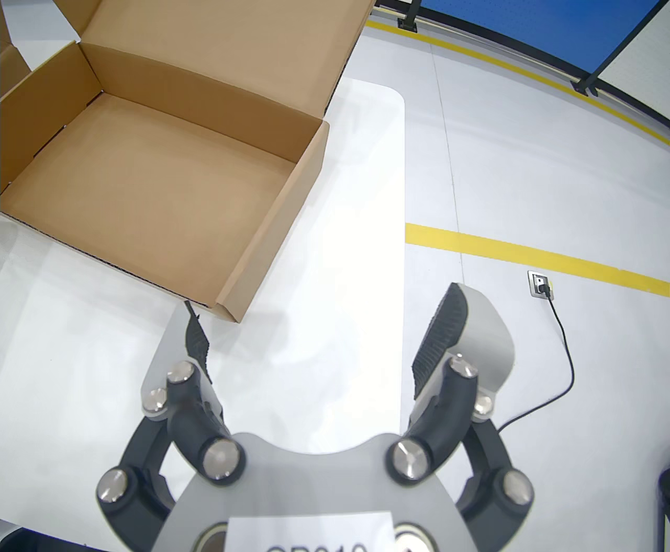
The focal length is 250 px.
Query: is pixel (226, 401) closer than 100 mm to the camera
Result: no
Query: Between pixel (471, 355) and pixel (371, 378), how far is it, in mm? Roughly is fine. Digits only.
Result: 164
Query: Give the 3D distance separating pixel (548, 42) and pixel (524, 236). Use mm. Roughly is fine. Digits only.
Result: 852
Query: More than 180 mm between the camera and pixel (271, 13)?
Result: yes
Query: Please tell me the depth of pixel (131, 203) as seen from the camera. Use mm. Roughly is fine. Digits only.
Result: 258
